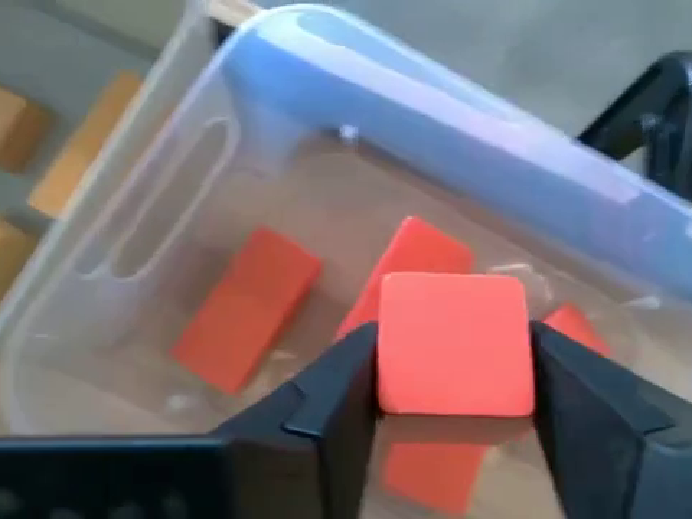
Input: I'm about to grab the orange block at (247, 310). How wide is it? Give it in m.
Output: 0.030 m
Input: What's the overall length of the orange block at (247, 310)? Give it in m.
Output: 0.060 m
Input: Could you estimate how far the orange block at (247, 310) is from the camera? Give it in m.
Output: 0.177 m
